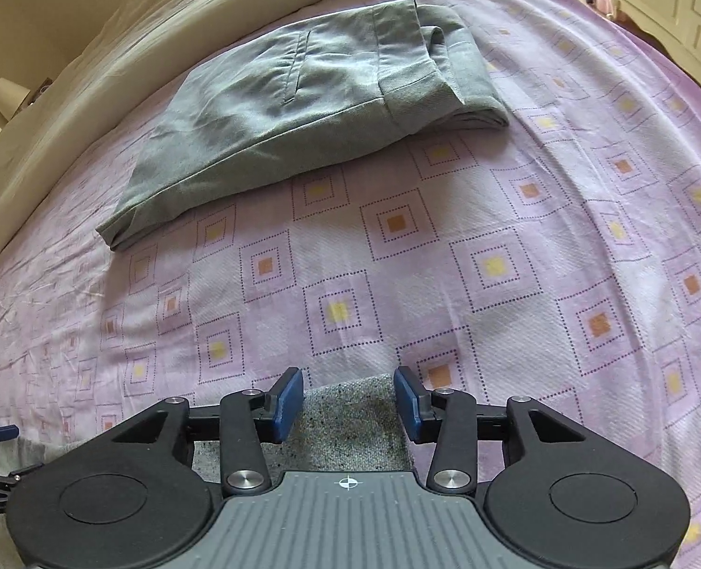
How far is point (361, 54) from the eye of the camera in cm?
23.9

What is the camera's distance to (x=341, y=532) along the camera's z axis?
0.143ft

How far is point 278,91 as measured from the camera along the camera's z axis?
23.6 cm

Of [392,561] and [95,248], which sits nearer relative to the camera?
[392,561]

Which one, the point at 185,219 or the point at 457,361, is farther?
the point at 185,219

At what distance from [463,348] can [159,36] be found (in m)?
0.604

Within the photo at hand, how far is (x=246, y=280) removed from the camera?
0.209 metres

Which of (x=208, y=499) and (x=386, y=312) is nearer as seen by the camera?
(x=208, y=499)

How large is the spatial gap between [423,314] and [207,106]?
257mm

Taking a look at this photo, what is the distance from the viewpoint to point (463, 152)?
7.86 inches

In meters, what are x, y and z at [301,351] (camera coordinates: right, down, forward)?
(-0.025, 0.034, 0.174)

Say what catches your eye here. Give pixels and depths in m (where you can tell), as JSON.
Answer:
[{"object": "pants", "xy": [304, 101], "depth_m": 0.221}, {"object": "cream duvet", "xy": [69, 77]}, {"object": "sheet", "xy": [492, 265], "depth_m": 0.165}]

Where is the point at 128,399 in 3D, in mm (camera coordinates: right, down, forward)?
(-166, 84, 212)

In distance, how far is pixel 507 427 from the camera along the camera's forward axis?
0.083m

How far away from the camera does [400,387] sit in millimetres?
118

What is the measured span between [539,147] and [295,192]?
0.161 metres

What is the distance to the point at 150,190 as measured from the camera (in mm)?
252
